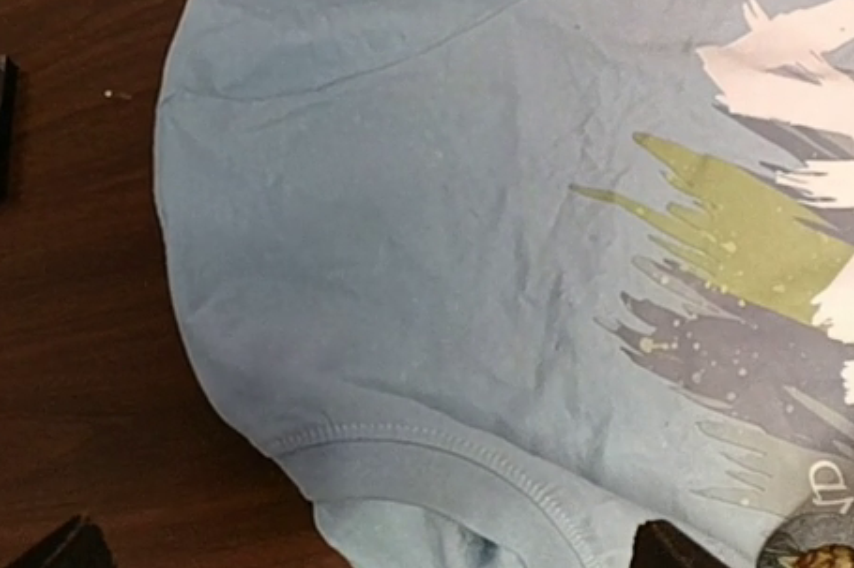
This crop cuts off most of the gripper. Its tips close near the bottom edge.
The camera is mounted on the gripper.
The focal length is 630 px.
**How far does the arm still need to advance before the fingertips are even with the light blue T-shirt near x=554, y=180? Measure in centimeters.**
About 14.0 cm along the axis.

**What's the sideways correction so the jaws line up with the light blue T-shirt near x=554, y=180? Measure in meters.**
0.064 m to the right to line up with the light blue T-shirt near x=554, y=180.

